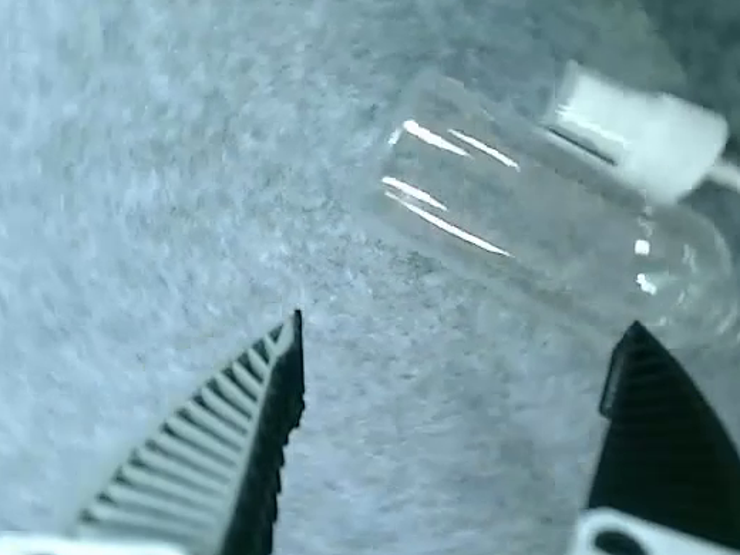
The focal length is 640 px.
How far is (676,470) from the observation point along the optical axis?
8.8 centimetres

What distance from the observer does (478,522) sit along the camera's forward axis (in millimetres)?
225

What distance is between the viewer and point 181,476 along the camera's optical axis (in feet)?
0.297

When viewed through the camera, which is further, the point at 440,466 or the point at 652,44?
the point at 440,466

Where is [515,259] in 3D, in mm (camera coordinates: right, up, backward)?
(43, 5, -189)

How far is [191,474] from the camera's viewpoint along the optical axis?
0.090 meters

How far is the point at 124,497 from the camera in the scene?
0.285 feet

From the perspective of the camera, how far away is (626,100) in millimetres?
167

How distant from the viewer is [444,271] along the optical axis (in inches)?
7.48

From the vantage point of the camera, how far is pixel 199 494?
0.087 metres

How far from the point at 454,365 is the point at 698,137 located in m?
0.093

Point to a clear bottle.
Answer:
(558, 221)

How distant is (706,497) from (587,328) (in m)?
0.116

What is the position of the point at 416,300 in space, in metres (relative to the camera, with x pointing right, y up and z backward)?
(0.014, -0.007, -0.192)

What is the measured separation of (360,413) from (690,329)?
10.4cm

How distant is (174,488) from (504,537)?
0.169 metres

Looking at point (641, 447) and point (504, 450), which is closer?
point (641, 447)

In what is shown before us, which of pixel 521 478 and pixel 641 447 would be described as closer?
pixel 641 447
